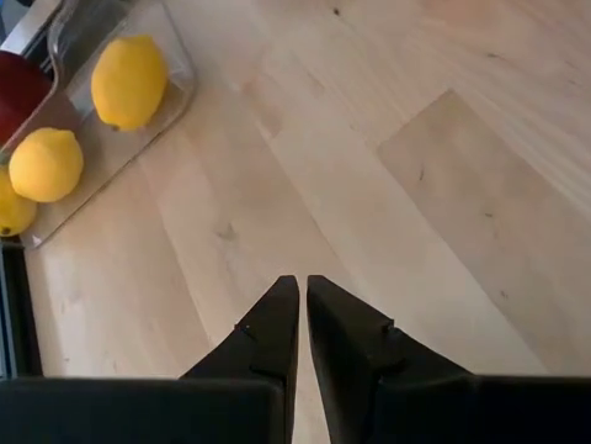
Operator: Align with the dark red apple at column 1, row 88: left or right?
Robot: left
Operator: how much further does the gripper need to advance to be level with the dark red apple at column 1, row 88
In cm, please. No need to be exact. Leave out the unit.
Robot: 22
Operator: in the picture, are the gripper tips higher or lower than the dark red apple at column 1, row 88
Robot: lower
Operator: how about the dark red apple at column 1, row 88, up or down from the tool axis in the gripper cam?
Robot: up
